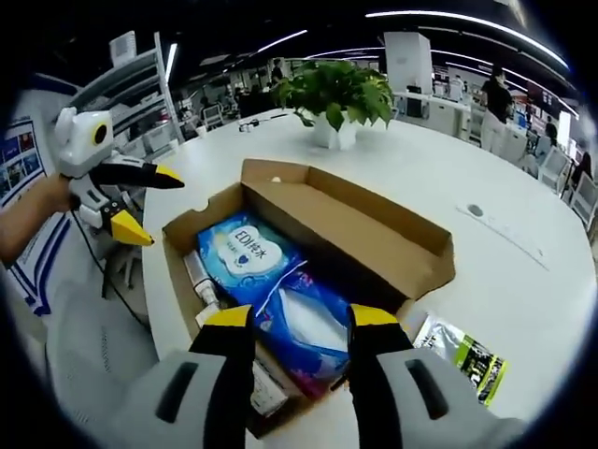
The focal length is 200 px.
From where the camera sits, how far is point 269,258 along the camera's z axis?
0.242m

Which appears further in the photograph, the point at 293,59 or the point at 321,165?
the point at 293,59

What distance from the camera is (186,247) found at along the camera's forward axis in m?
0.284

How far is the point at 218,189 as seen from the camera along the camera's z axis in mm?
501

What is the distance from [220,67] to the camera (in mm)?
4439

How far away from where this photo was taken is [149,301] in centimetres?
24.6

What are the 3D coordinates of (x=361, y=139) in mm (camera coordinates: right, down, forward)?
(219, -291, 638)

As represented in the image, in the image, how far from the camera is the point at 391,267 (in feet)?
0.543

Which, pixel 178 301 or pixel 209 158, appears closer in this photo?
pixel 178 301

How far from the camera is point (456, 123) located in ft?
6.246

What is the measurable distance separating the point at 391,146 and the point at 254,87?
20.933ft

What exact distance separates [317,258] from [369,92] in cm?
45.1

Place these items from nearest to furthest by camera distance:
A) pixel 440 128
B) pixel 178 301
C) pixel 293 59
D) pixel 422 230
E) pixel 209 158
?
pixel 178 301 → pixel 422 230 → pixel 209 158 → pixel 440 128 → pixel 293 59

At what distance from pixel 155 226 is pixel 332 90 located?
0.588 metres

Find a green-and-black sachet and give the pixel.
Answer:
[467,355]

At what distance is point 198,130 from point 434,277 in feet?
4.953

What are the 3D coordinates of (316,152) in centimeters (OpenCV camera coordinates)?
(5.1, -21.3, 58.9)

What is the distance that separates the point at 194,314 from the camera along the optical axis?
0.556 ft
